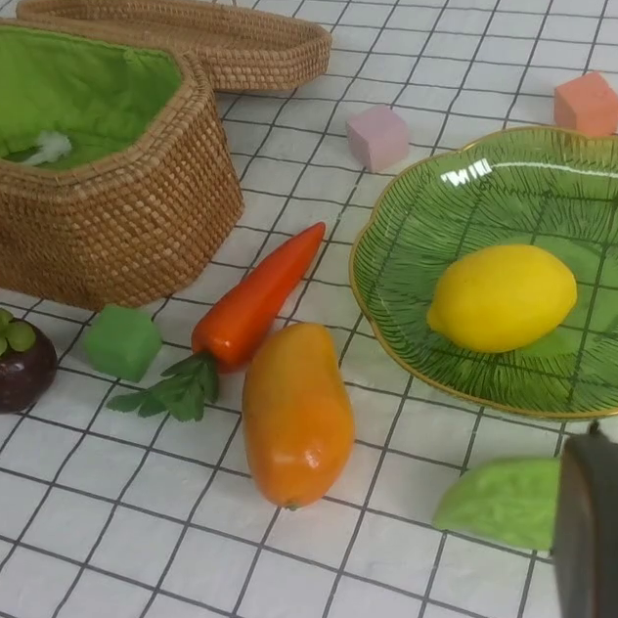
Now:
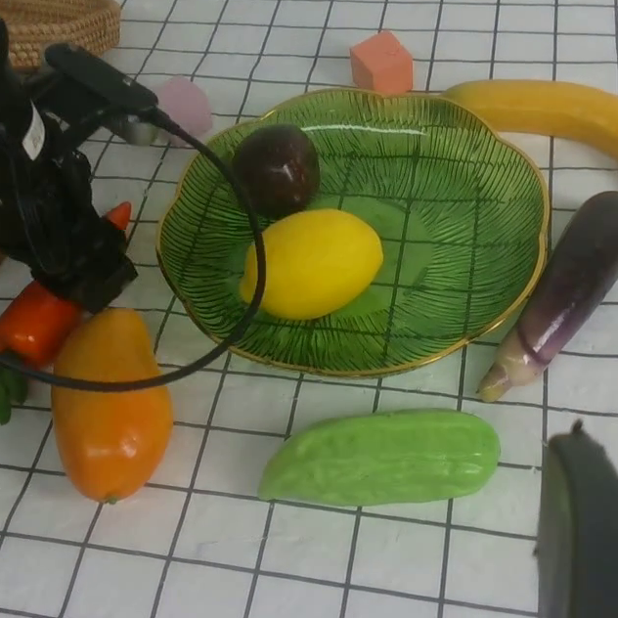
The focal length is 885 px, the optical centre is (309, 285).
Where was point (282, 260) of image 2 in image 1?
[471, 291]
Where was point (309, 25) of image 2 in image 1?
[512, 63]
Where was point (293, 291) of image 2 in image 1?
[480, 323]
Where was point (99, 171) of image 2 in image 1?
[296, 192]
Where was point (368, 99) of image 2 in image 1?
[571, 139]
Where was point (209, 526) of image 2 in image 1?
[381, 547]
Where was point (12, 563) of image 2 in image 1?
[192, 554]
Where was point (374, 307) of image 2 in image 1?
[561, 350]
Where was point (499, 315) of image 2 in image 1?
out of view
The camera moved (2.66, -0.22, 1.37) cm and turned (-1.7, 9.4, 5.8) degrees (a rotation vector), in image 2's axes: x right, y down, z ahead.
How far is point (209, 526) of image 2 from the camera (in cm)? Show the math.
In image 1: (381, 547)
Lens distortion: small
Corrected for the turn = (381, 547) rotated by (1.7, -9.4, -5.8) degrees = (260, 517)
Shift in x = 260 - 209 = 51 px
Pixels from centre = 260 - 309 = -49 px
Depth = (focal length * move right - pixels from centre * move ahead) / shift = (885 * 2.66 - (-49) * 1.37) / 51 = (2354.1 - (-67.13)) / 51 = 2421.23 / 51 = 47.5 cm
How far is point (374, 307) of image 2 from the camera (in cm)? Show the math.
In image 1: (561, 350)
Lens distortion: small
Corrected for the turn = (561, 350) rotated by (1.7, -9.4, -5.8) degrees = (413, 304)
Shift in x = 413 - 374 = 39 px
Pixels from centre = 413 - 309 = 104 px
Depth = (focal length * move right - pixels from centre * move ahead) / shift = (885 * 2.66 - 104 * 1.37) / 39 = (2354.1 - 142.48) / 39 = 2211.62 / 39 = 56.7 cm
